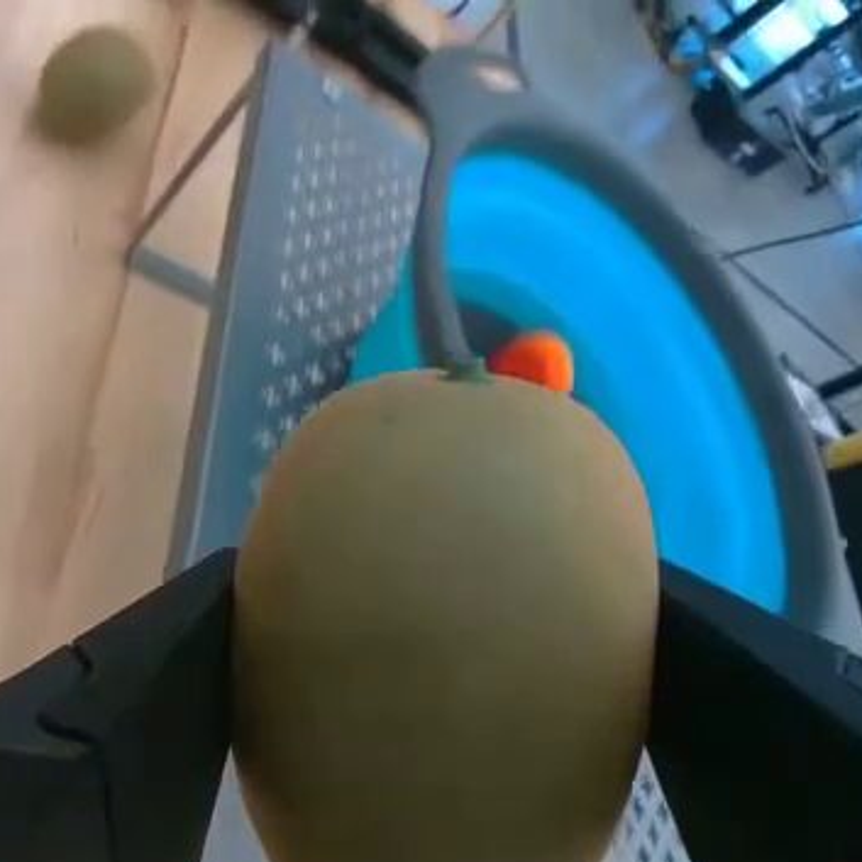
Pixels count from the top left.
> Tell me how far into the scene the olive-brown oval fruit near x=448, y=606 sits, measured from the camera. [centimetres] Roughly is fine. Format: JSON
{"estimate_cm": 8}
